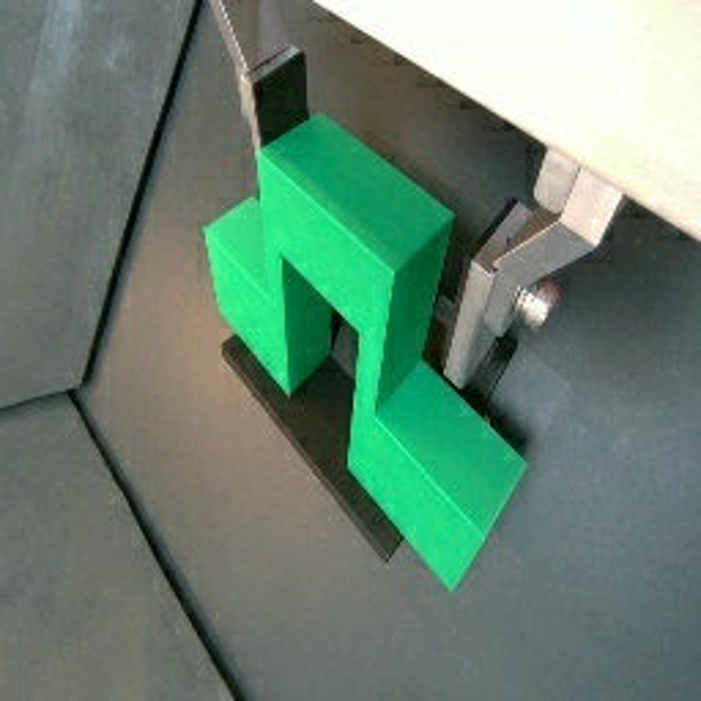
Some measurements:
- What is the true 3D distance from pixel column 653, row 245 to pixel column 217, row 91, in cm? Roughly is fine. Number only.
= 26
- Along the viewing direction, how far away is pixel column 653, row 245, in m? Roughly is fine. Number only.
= 0.17
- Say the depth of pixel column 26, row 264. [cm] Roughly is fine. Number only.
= 32
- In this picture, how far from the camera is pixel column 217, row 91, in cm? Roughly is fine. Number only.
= 28
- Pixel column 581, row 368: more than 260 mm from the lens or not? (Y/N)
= N.
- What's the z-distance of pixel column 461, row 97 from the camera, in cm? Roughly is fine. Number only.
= 20
